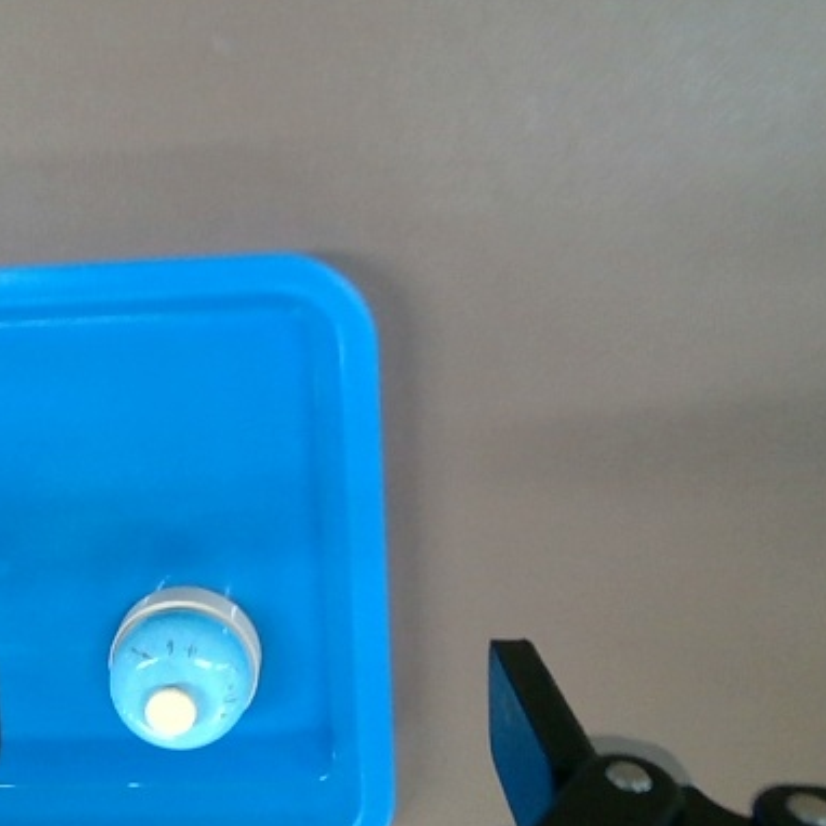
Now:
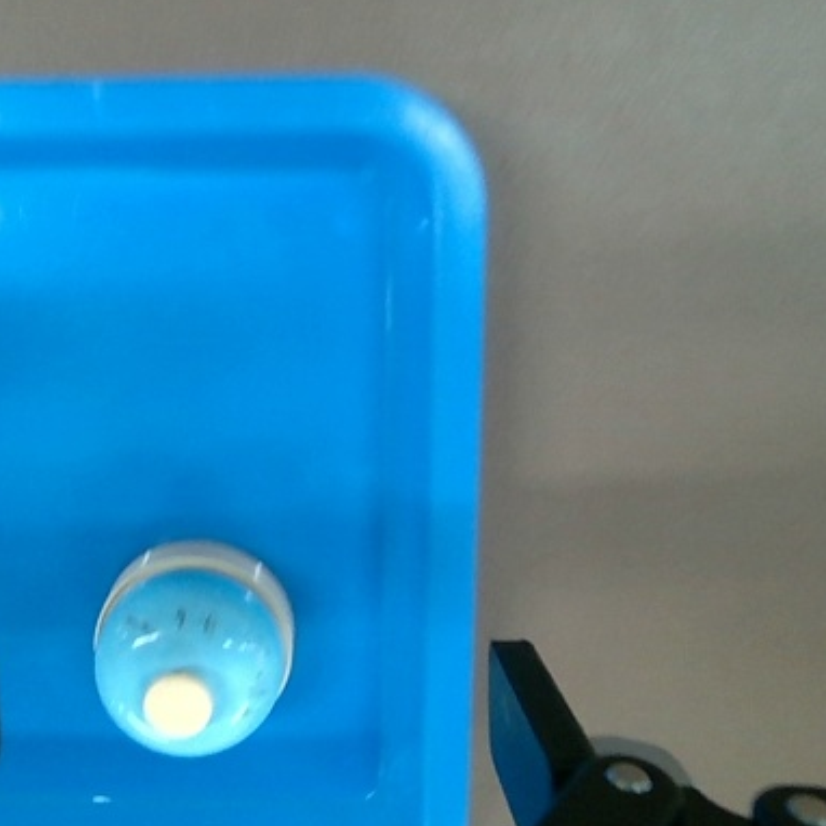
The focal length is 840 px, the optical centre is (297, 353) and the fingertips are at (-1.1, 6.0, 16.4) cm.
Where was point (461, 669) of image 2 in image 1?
[382, 676]
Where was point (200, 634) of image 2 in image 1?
[185, 659]
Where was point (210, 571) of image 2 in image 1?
[192, 611]
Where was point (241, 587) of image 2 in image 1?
[216, 621]
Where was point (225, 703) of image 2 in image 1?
[206, 709]
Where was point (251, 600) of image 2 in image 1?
[224, 631]
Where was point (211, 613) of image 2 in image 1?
[193, 643]
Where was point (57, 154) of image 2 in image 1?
[63, 309]
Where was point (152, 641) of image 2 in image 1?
[150, 665]
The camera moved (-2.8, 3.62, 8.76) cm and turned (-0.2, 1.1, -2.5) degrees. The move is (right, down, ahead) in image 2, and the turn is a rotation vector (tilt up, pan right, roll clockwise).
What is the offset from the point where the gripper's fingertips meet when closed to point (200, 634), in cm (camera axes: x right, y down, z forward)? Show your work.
In image 1: (185, 659)
Lens distortion: small
With the camera's turn undone = (185, 659) rotated by (0.2, -1.1, 2.5) degrees = (155, 651)
Shift in x = 155 - 200 = -45 px
Pixels from centre = 155 - 297 = -142 px
Depth = (focal length * move right - pixels from centre * move ahead) / shift = (840 * (-2.8) - (-142) * 8.76) / (-45) = (-2352 - (-1243.92)) / (-45) = -1108.08 / (-45) = 24.6 cm
Right of the camera = (x - centre x) * depth / focal length = (200 - 297) * 24.6 / 840 = -2.8 cm
Down from the camera = (y - centre y) * depth / focal length = (634 - 353) * 24.6 / 840 = 8.2 cm
From the fingertips = (right, down, depth) - fingertips = (-2.8, 8.2, 24.6) - (-1.1, 6.0, 16.4) = (-1.7, 2.2, 8.2) cm
If I closed now, would that point be between the fingertips? no
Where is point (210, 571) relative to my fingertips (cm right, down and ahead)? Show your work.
In image 1: (192, 611)
Lens distortion: small
With the camera's turn undone = (192, 611) rotated by (0.2, -1.1, 2.5) degrees = (165, 603)
Shift in x = 165 - 210 = -45 px
Pixels from centre = 165 - 297 = -132 px
Depth = (focal length * move right - pixels from centre * move ahead) / shift = (840 * (-2.8) - (-132) * 8.76) / (-45) = (-2352 - (-1156.32)) / (-45) = -1195.68 / (-45) = 26.6 cm
Right of the camera = (x - centre x) * depth / focal length = (210 - 297) * 26.6 / 840 = -2.8 cm
Down from the camera = (y - centre y) * depth / focal length = (571 - 353) * 26.6 / 840 = 6.9 cm
From the fingertips = (right, down, depth) - fingertips = (-2.8, 6.9, 26.6) - (-1.1, 6.0, 16.4) = (-1.7, 0.9, 10.2) cm
If I closed now, would that point be between the fingertips? no
